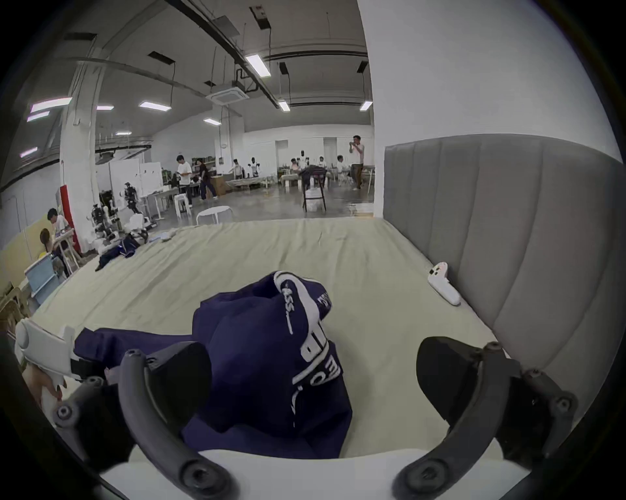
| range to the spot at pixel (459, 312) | 315 mm |
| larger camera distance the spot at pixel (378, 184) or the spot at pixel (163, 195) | The spot at pixel (163, 195) |
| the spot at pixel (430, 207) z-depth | 487 mm |
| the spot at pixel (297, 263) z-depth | 547 mm |
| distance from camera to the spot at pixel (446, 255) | 422 mm |
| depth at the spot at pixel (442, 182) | 410 mm |
